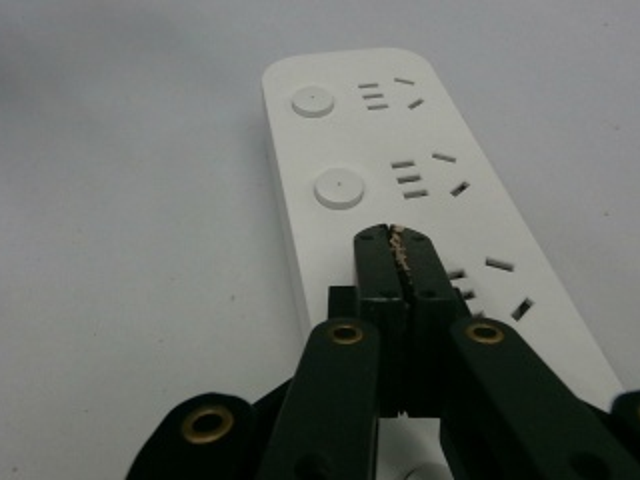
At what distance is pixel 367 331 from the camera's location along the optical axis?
0.070m

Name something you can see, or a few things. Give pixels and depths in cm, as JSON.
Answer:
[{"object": "strip", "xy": [379, 131], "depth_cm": 14.6}]

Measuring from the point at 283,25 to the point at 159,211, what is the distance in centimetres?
14.3

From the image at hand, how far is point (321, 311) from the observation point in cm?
9.0

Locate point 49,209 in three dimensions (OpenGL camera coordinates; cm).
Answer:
(-10.0, 1.2, -16.9)

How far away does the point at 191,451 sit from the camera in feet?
0.176

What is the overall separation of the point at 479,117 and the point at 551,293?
0.115 m

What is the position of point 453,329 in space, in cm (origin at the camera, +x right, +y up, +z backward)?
(2.1, -1.4, -6.9)

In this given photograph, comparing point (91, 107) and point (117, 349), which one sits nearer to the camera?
point (117, 349)

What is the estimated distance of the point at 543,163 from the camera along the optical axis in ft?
0.586

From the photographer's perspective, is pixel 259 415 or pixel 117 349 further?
pixel 117 349

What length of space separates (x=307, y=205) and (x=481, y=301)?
5.5 cm

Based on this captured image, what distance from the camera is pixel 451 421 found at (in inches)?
2.69

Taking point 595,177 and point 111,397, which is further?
point 595,177

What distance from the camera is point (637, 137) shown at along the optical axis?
0.616 ft

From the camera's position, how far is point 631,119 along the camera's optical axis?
19.5 cm

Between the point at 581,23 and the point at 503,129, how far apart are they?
12.3cm

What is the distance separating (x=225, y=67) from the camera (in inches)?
8.77
